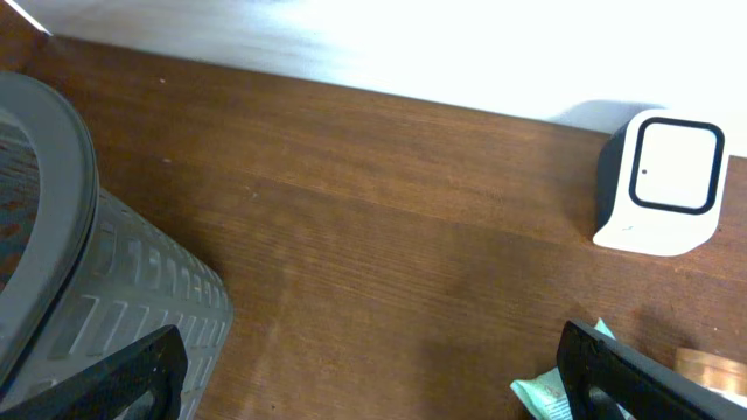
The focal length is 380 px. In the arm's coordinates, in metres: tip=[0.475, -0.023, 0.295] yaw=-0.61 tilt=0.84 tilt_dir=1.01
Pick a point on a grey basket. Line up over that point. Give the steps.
Grey basket: at (107, 284)
Spot straight below the gripper: (389, 357)
Gap right in the picture: about -0.135 m
Gap up in the picture: about 0.030 m
Picture right, in the arm's axes = (cos(yaw), sin(yaw)) = (cos(-0.61), sin(-0.61)) = (0.820, -0.573)
Picture up, in the arm's axes = (-sin(yaw), cos(yaw)) = (0.573, 0.820)
Move = gap right * picture right + gap up * picture up = -0.135 * (0.820, -0.573) + 0.030 * (0.573, 0.820) = (-0.094, 0.102) m
New position = tip + move = (0.475, -0.023) + (-0.094, 0.102) = (0.381, 0.079) m
Length of the move = sqrt((-0.094)^2 + 0.102^2) = 0.139 m
Lined up before the move (within 0.02 m)? 0.139 >= 0.02, so no
